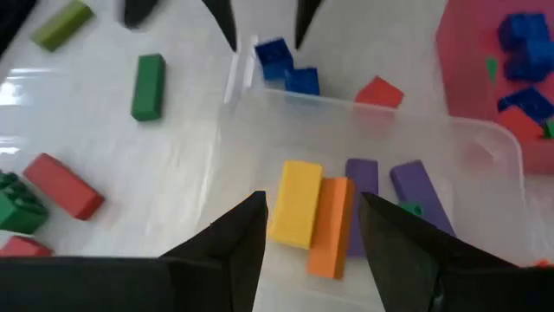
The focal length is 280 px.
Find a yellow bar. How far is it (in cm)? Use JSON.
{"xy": [294, 204], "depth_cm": 20.0}
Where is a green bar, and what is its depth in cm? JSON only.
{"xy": [148, 85], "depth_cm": 27.9}
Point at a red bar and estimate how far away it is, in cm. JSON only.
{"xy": [63, 185], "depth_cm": 24.0}
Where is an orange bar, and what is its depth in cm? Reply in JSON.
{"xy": [330, 227], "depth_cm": 19.6}
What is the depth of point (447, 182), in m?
0.233
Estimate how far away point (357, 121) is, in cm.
23.8
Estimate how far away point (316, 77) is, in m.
0.262
